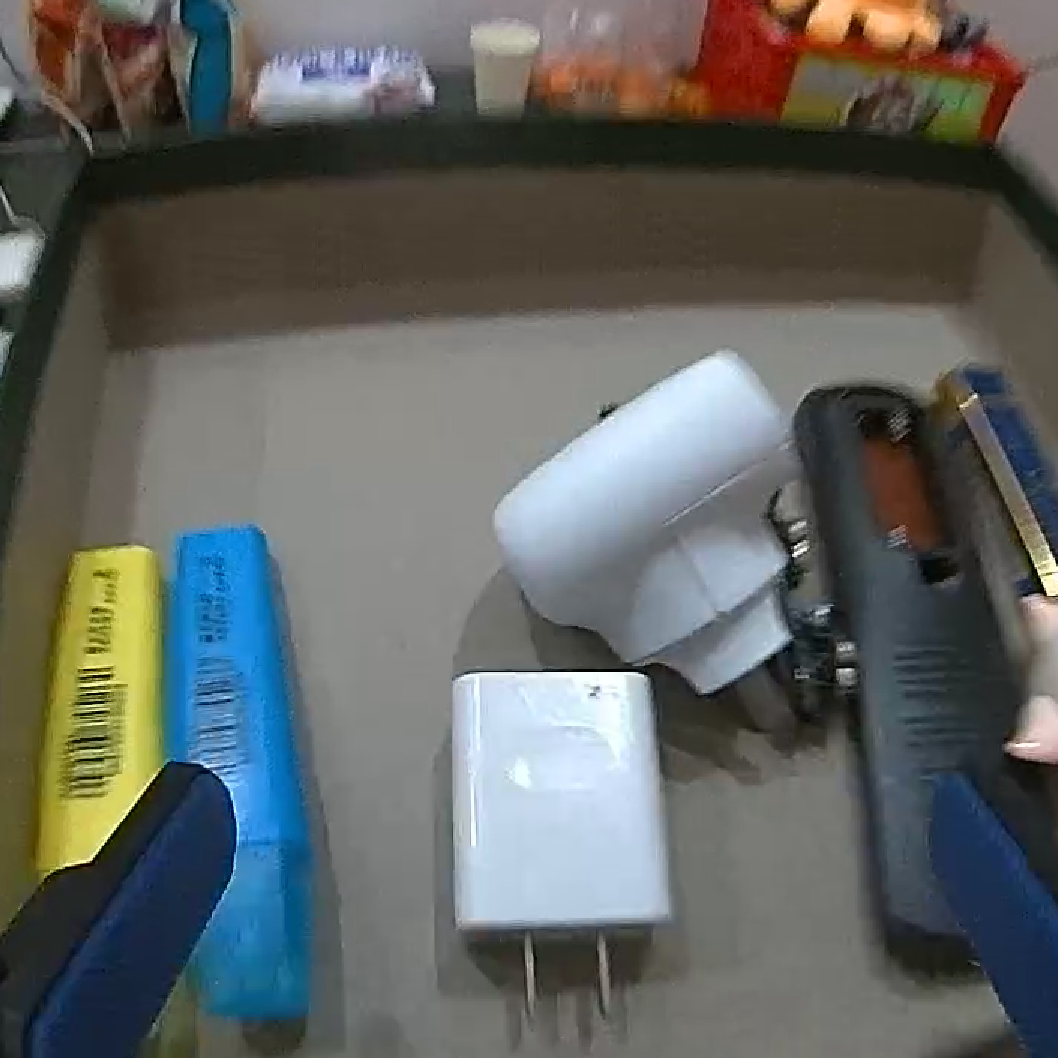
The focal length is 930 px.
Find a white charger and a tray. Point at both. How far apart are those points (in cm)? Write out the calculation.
White charger: pixel (560, 799), depth ≈ 15.4 cm
Tray: pixel (26, 488), depth ≈ 16.6 cm
Gap across the image ≈ 12.2 cm
Depth gap = 16.6 − 15.4 = 1.2 cm
Distance = √(gap across the image² + depth gap²) = √(12.2² + 1.2²) = 12.3 cm
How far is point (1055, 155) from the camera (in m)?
1.241
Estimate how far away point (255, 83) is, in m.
0.909
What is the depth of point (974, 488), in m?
0.223
